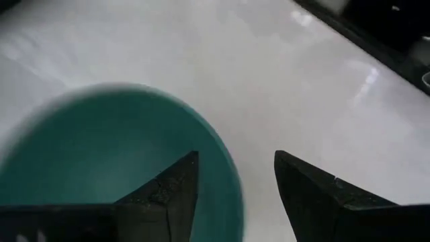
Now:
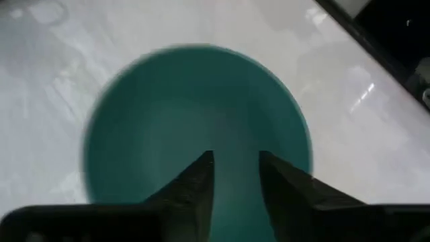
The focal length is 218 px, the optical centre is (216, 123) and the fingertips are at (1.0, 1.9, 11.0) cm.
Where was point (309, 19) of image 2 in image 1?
[294, 21]
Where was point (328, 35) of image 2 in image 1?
[316, 34]
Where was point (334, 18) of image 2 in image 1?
[320, 18]
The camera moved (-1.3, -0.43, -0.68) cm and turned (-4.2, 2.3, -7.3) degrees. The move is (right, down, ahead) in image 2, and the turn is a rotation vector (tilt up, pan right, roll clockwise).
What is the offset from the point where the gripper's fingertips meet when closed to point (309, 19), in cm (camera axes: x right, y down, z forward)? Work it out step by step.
In image 1: (294, 21)
Lens distortion: small
Corrected for the turn = (294, 21) rotated by (4.2, -2.3, 7.3) degrees = (300, 13)
Parallax in x = 300 - 309 = -9 px, too small to triangulate
Depth ~ 27.3 cm
Right of the camera = (x - centre x) * depth / focal length = (309 - 216) * 27.3 / 218 = 11.6 cm
Down from the camera = (y - centre y) * depth / focal length = (19 - 123) * 27.3 / 218 = -13.0 cm
Offset = (right, down, depth) - fingertips = (11.6, -13.0, 27.3) - (1.0, 1.9, 11.0) = (10.6, -14.9, 16.3) cm
Would closing now pinch that exact spot? no
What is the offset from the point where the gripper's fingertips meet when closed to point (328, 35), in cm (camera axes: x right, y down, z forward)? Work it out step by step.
In image 1: (316, 34)
Lens distortion: small
Corrected for the turn = (316, 34) rotated by (4.2, -2.3, 7.3) degrees = (320, 30)
Parallax in x = 320 - 328 = -8 px, too small to triangulate
Depth ~ 26.9 cm
Right of the camera = (x - centre x) * depth / focal length = (328 - 216) * 26.9 / 218 = 13.8 cm
Down from the camera = (y - centre y) * depth / focal length = (35 - 123) * 26.9 / 218 = -10.9 cm
Offset = (right, down, depth) - fingertips = (13.8, -10.9, 26.9) - (1.0, 1.9, 11.0) = (12.8, -12.8, 15.9) cm
Would closing now pinch that exact spot? no
